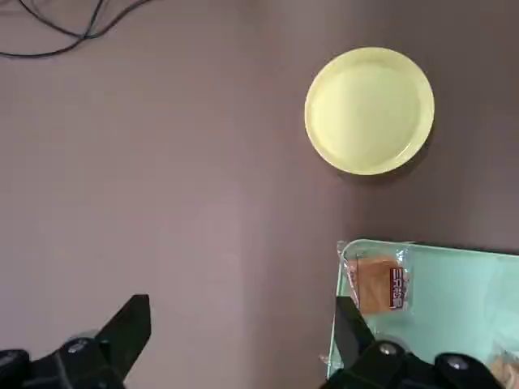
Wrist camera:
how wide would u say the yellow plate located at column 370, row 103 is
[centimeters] About 18.6 cm, judging by the image.
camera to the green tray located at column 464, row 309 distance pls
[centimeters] It's about 48.4 cm away.
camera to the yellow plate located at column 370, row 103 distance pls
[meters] I'd say 0.477 m.
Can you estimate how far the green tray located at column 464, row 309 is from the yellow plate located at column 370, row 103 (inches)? Roughly 13.8 in in a straight line.
